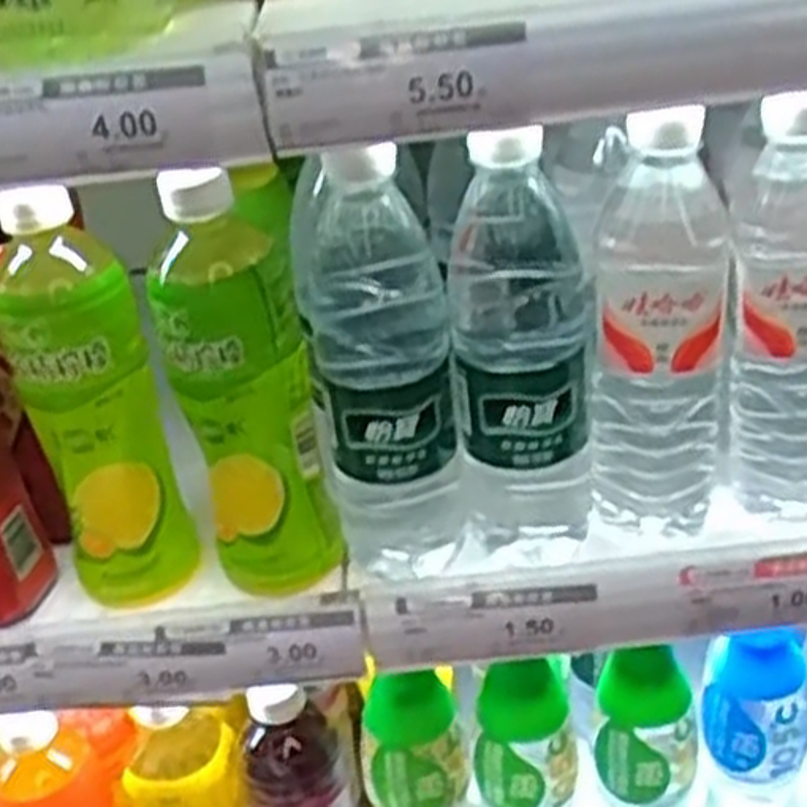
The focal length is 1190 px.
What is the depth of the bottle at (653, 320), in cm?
56.2
